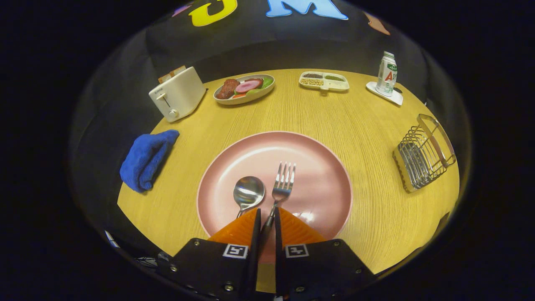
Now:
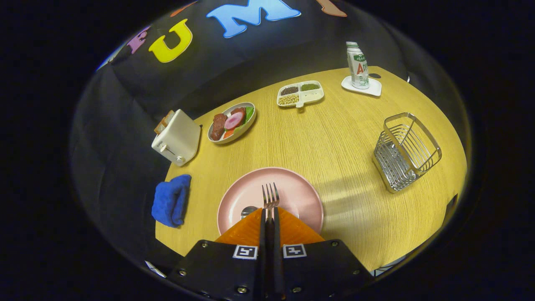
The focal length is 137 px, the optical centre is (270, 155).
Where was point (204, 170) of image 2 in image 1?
[198, 128]
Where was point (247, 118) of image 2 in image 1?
[264, 86]
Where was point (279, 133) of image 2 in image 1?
[298, 107]
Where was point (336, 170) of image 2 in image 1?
[359, 156]
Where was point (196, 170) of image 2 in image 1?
[188, 128]
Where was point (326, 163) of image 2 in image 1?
[348, 146]
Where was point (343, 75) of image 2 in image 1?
[368, 79]
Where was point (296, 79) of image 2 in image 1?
[321, 70]
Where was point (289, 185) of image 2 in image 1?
[306, 159]
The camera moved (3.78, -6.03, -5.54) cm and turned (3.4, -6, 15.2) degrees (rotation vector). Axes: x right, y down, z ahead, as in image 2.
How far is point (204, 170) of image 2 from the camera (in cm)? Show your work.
Match in image 1: (198, 128)
Lens distortion: too large to triangulate
Estimated depth ≈ 38.3 cm
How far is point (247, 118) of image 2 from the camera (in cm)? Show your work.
Match in image 1: (264, 86)
Lens distortion: too large to triangulate
Estimated depth ≈ 42.3 cm
